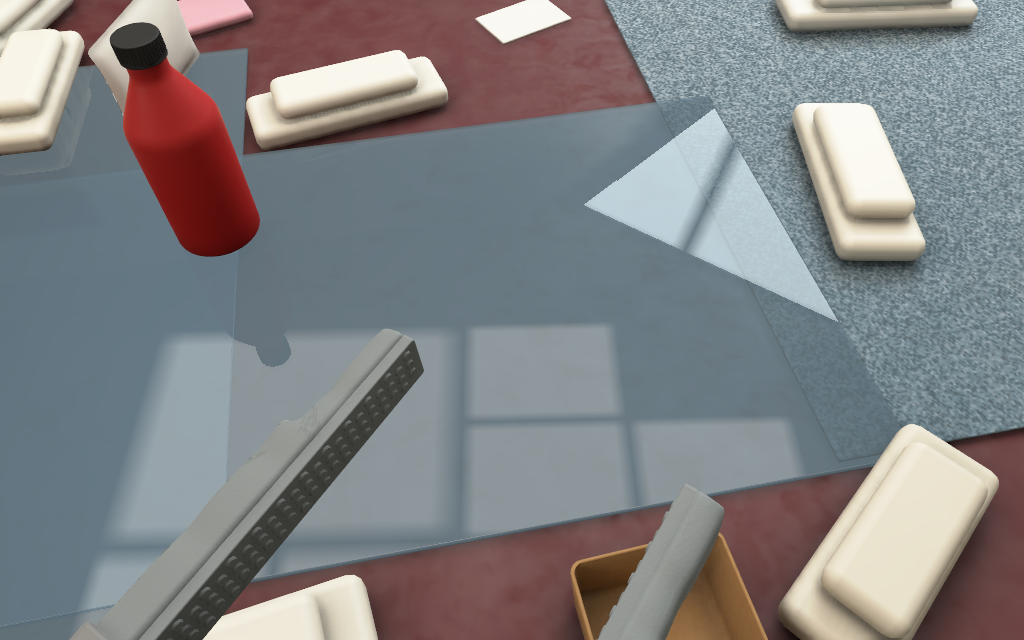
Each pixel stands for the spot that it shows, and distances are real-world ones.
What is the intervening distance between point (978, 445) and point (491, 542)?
1.462ft

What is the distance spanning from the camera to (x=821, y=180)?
33.59 inches

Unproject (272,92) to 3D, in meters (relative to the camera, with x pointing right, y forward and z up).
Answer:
(-0.298, 0.940, 0.283)

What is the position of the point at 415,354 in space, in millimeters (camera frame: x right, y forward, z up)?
(-27, 212, -10)

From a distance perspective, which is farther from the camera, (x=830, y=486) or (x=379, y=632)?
(x=830, y=486)

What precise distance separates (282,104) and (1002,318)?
2.723 ft

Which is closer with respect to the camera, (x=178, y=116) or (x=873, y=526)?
(x=873, y=526)

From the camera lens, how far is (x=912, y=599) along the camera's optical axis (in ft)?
1.775

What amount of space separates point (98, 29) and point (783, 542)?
1153mm

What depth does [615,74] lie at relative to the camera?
1.037 m

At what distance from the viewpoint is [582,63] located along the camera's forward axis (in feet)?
3.458

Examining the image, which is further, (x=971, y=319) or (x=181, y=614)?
(x=971, y=319)

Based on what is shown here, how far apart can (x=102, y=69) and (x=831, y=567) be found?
903 mm

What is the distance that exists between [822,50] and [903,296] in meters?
0.449

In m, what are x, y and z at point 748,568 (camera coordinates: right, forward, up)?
(0.192, 0.613, -0.202)

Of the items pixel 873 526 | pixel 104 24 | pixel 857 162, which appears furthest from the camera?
pixel 104 24

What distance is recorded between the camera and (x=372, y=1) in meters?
1.162

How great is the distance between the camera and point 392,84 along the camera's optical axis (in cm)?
94.7

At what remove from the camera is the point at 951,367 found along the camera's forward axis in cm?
72.5

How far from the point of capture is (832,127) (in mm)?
866

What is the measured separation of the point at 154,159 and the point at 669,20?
0.750 metres

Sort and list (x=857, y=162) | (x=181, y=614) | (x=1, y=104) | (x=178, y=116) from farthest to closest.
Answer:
(x=1, y=104)
(x=857, y=162)
(x=178, y=116)
(x=181, y=614)

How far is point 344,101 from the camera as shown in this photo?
937 millimetres
